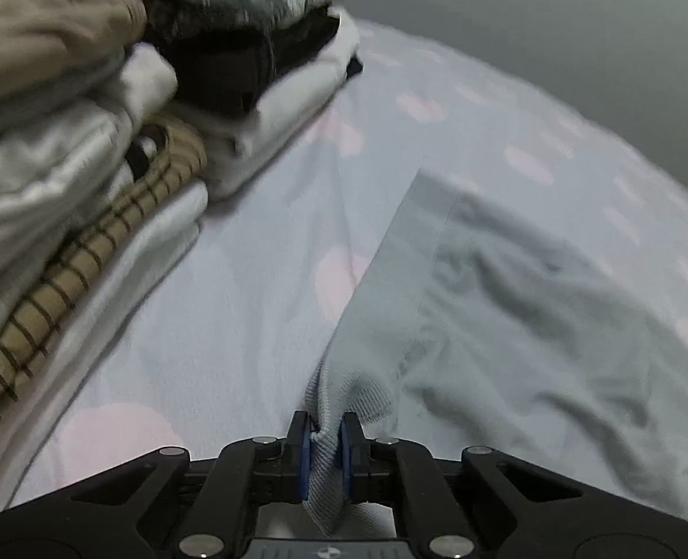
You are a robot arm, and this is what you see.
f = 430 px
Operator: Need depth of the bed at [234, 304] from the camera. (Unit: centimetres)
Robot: Looks like 23.1 cm.
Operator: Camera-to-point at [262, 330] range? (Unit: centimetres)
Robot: About 22.4 cm.
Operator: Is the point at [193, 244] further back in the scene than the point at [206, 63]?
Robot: yes
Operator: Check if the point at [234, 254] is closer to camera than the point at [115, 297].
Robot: no
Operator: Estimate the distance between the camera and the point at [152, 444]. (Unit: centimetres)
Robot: Depth: 16.8 cm.
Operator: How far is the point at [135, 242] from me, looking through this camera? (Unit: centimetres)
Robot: 18.5 cm or so.
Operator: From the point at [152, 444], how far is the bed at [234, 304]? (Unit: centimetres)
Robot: Roughly 9.1 cm.
